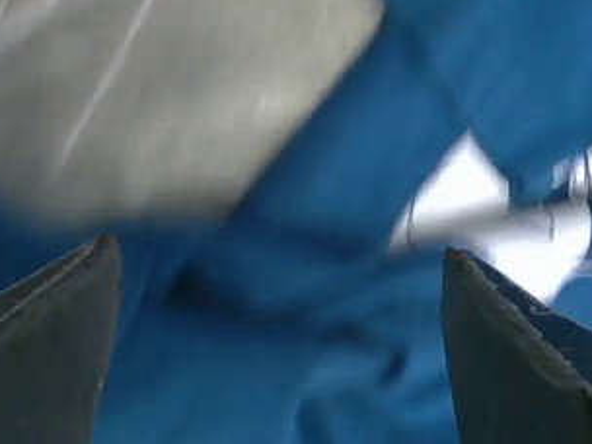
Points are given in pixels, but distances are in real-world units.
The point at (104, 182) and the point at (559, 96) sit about 16.7 cm from each other.
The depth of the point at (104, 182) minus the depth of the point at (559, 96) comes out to -7.7 cm.
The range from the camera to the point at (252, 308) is 22.7 cm.
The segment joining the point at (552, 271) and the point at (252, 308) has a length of 17.1 cm.
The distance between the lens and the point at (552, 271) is 34.1 cm.
